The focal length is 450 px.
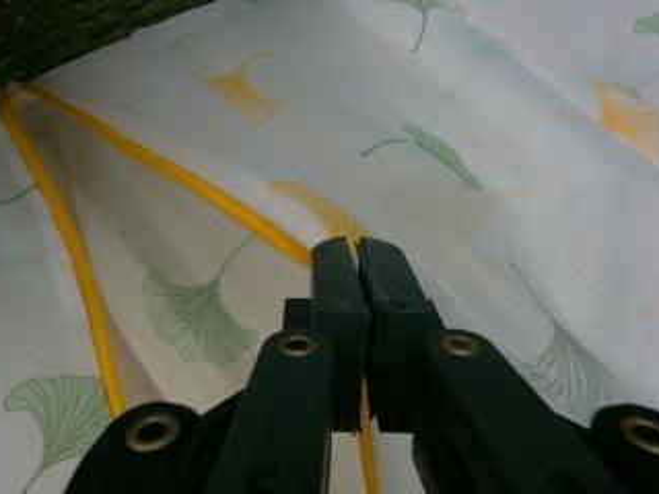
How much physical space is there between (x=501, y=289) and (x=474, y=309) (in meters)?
0.015

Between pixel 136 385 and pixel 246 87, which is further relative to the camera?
pixel 246 87

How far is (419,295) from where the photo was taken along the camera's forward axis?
8.3 centimetres

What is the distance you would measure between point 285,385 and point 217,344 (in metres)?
0.122

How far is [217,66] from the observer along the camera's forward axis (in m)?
0.247

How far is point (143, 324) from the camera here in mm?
178

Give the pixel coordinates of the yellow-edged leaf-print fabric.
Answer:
(517, 196)

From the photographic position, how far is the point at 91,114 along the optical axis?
22.7 cm

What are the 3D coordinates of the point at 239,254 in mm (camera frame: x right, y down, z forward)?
(-39, 3, 193)

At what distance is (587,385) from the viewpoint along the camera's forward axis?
0.573 feet

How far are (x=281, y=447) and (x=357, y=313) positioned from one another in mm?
31

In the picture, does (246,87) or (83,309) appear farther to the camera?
(246,87)

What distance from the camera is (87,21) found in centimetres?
23.2

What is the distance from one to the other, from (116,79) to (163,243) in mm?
109

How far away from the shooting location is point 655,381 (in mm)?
180

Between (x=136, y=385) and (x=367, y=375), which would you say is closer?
(x=367, y=375)

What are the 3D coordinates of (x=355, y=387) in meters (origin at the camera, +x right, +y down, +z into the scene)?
(0.005, 0.025, 0.079)

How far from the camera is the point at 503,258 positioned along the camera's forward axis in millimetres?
195
